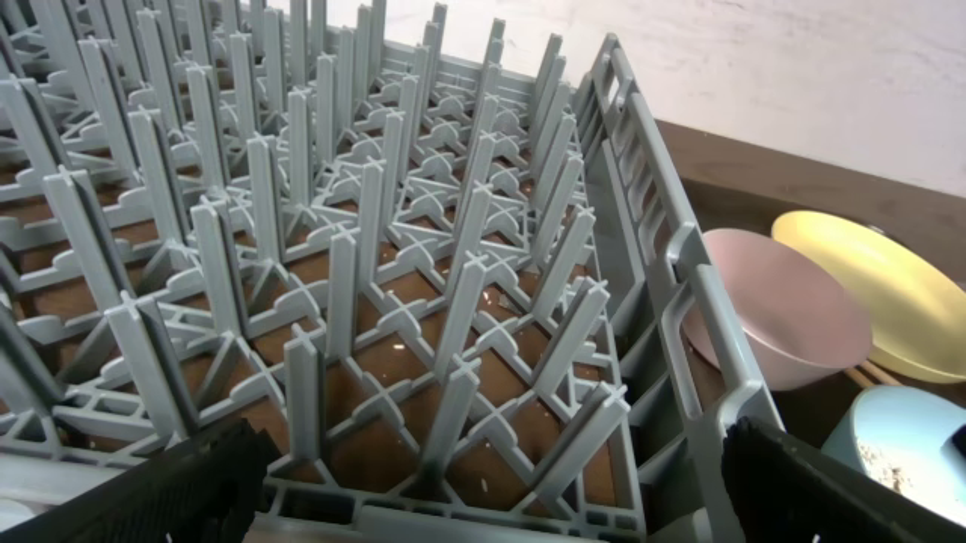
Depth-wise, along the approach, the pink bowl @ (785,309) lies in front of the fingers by 0.23 m.
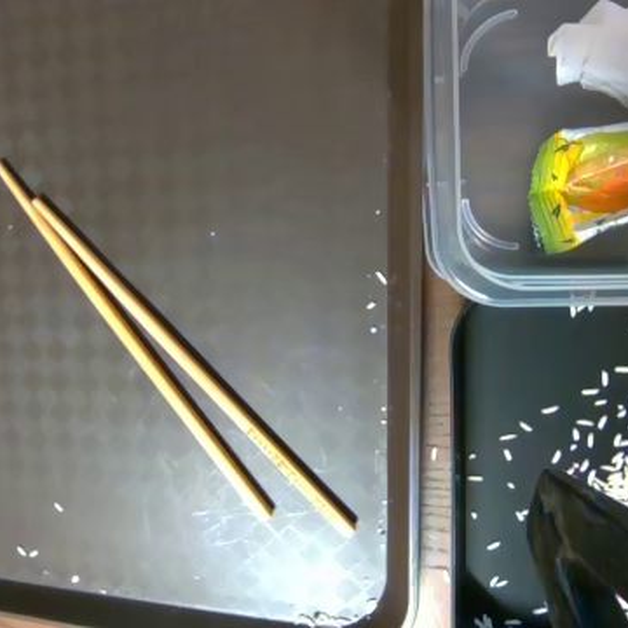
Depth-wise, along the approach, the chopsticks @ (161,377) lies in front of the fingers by 0.19 m.
